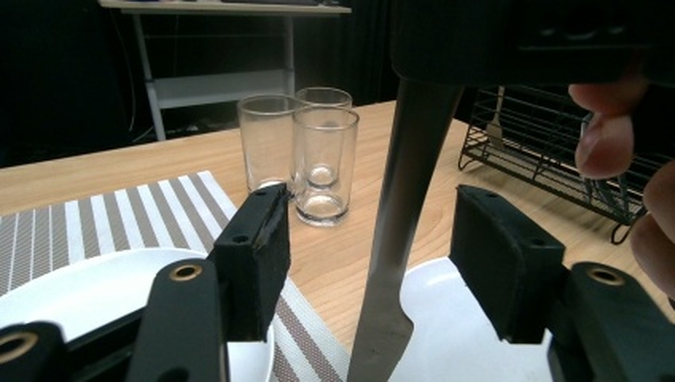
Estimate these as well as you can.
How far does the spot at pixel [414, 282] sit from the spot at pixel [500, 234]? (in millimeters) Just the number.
244

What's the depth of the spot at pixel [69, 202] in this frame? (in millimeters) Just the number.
354

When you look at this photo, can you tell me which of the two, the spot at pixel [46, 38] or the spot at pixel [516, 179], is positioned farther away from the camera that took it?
spot at pixel [46, 38]

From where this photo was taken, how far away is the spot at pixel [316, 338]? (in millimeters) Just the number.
268

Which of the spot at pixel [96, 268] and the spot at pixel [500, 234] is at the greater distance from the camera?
spot at pixel [96, 268]

